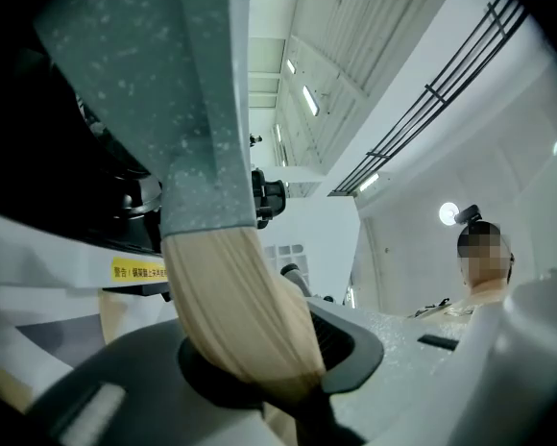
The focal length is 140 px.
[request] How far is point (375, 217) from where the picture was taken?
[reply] 5.01 metres
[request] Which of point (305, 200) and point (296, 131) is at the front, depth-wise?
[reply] Point (305, 200)
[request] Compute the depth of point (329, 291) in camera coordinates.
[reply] 2.98 metres
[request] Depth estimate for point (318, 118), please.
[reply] 2.96 metres
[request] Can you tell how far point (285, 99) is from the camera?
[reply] 4.64 metres
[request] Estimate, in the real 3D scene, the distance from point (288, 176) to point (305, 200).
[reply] 1.00 metres
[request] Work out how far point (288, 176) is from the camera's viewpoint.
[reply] 2.61 metres
